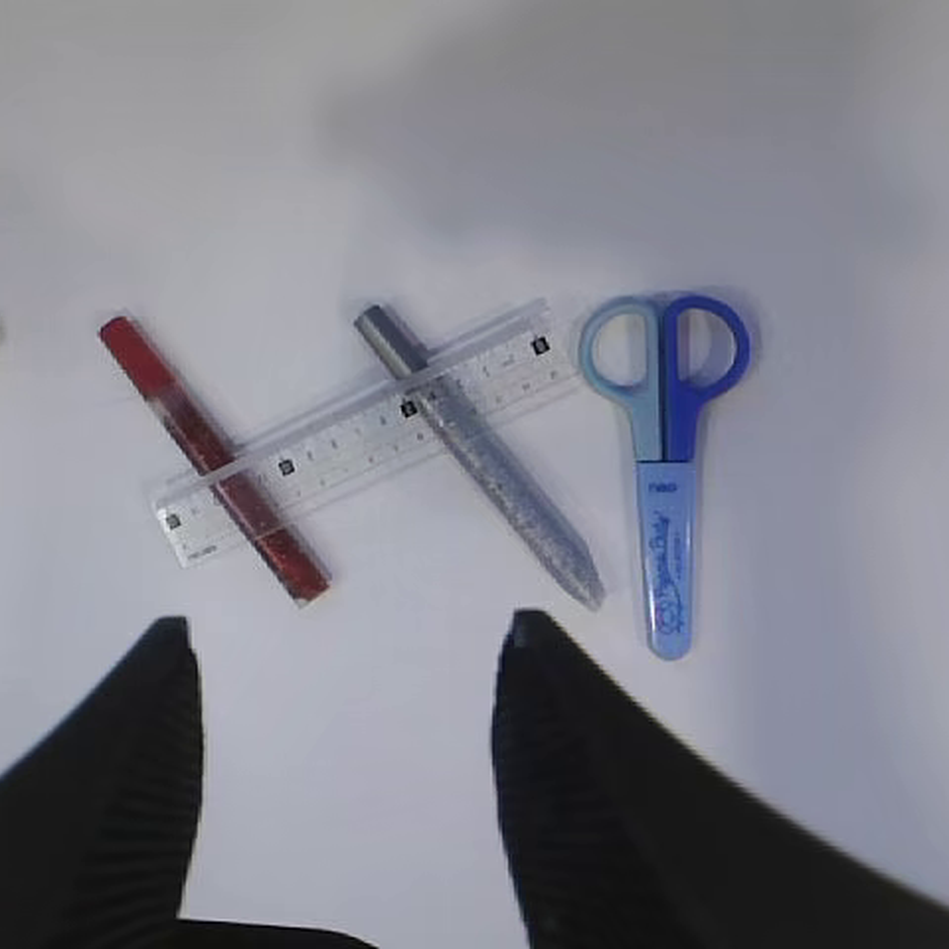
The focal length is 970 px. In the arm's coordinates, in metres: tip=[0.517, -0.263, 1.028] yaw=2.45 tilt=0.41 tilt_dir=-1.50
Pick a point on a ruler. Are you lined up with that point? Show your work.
Ruler: at (368, 430)
Spot straight below the gripper: (517, 421)
Error right in the image ≈ -0.050 m
Error up in the image ≈ -0.002 m
Image right, in the arm's axes = (cos(yaw), sin(yaw)) = (cos(2.45), sin(2.45)) = (-0.770, 0.638)
Image up, in the arm's axes = (-sin(yaw), cos(yaw)) = (-0.638, -0.770)
Move = error right × image right + error up × image up = -0.050 × (-0.770, 0.638) + (-0.002) × (-0.638, -0.770) = (0.040, -0.030) m
New position = tip + move = (0.517, -0.263) + (0.040, -0.030) = (0.557, -0.293) m
Length of the move = √(0.040² + (-0.030)²) = 0.050 m
Lined up (within 0.02 m)? 0.050 ≥ 0.02, so no
